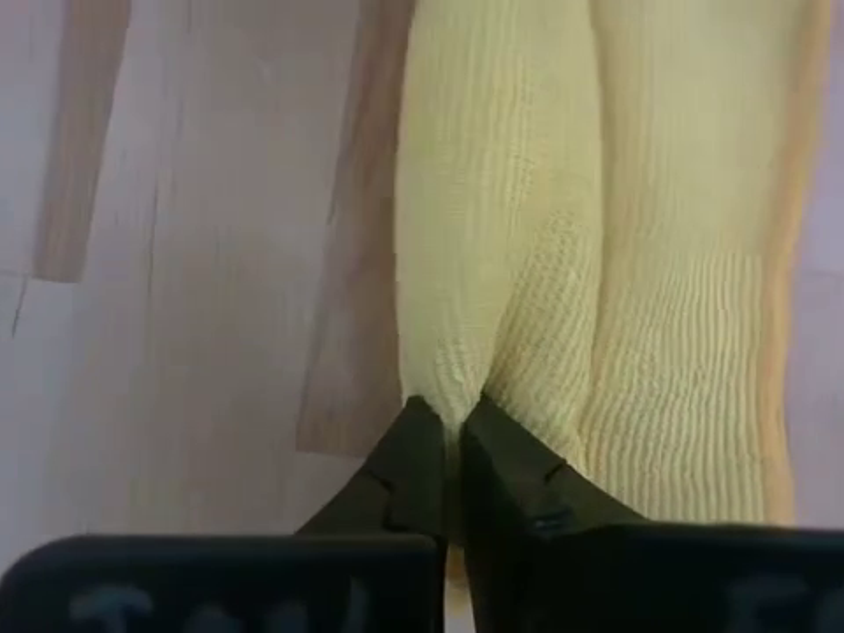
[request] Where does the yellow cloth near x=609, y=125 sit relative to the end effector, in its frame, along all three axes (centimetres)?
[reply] right 3.8, then up 5.2, then forward 3.0
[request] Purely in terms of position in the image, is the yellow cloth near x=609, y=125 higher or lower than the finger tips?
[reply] higher
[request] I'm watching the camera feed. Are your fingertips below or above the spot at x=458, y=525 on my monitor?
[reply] above
